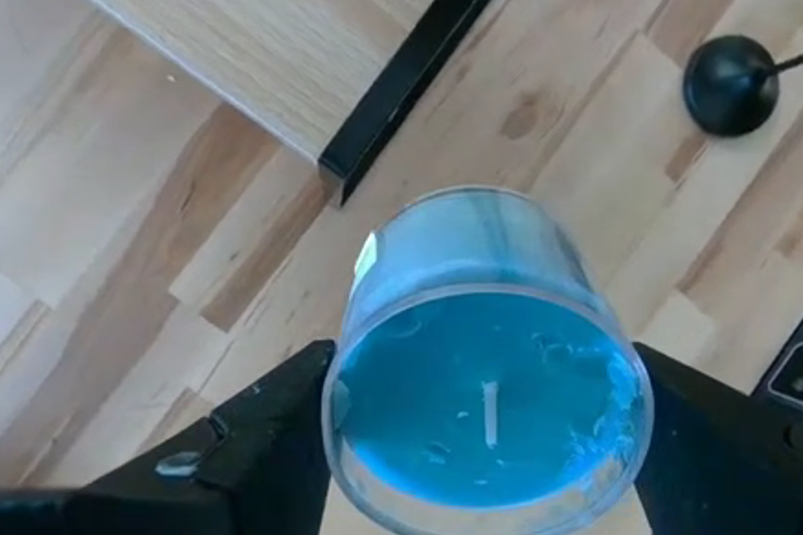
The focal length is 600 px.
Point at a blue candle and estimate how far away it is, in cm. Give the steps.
Location: (489, 372)
Edge pixels: (341, 334), (652, 414)
Size in pixels = √((652 - 341)² + (414 - 334)²) = 321 px
Actual size ≈ 4.7 cm
Distance from the camera = focal length · actual size / size in pixels = 600 · 4.7 / 321 = 8.8 cm
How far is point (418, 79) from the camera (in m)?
0.201
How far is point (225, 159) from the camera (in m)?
0.362
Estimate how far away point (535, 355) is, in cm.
8.9
